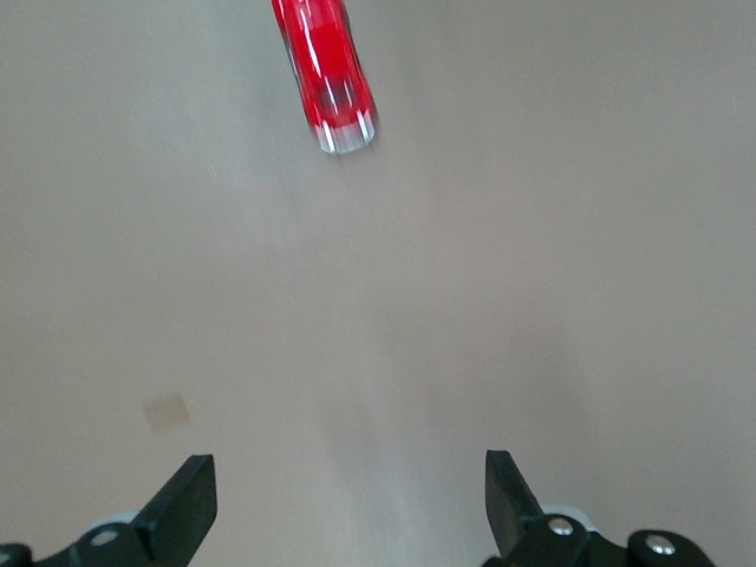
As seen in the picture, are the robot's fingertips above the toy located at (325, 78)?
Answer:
No.
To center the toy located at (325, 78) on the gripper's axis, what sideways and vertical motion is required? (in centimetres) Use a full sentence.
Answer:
To line the gripper up with the toy located at (325, 78) in its own frame, it should move 2.7 cm left and 18.7 cm up.
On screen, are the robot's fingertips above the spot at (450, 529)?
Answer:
Yes.
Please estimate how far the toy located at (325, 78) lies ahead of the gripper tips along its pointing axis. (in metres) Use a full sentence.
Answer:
The approach depth from the fingertips to the toy located at (325, 78) is about 0.151 m.
